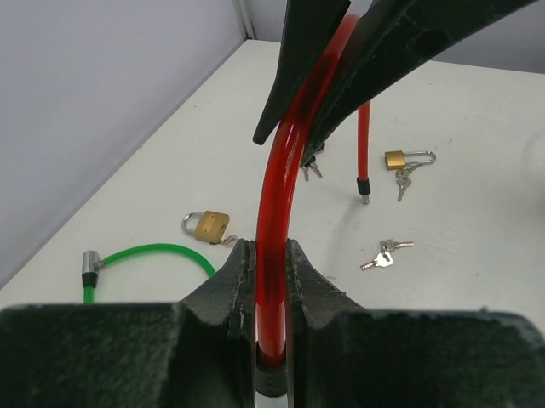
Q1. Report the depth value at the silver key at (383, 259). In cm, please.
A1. It's roughly 43.1 cm from the lens.

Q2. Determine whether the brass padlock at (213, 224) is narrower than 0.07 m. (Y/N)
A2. Y

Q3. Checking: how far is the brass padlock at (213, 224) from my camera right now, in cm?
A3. The camera is 50.3 cm from the brass padlock at (213, 224).

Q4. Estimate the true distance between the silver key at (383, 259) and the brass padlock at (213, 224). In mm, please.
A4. Roughly 247 mm in a straight line.

